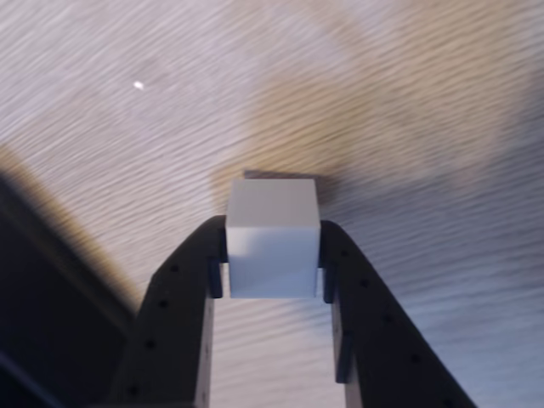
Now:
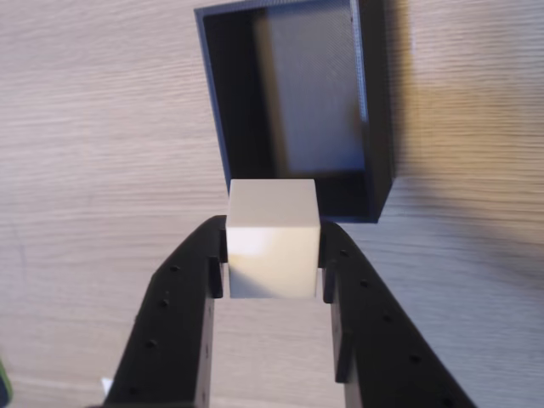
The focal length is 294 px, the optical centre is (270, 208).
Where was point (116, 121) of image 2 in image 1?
out of view
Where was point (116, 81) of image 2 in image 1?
out of view
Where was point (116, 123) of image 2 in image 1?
out of view
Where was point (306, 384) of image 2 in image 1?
out of view
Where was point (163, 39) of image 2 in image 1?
out of view
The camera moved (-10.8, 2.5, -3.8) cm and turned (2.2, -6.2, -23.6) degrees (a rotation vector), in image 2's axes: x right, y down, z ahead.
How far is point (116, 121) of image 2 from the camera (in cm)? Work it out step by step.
Match in image 1: out of view, so can't triangulate
Depth ≈ 21.5 cm
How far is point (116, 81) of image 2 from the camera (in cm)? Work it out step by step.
Match in image 1: out of view, so can't triangulate
Depth ≈ 20.7 cm
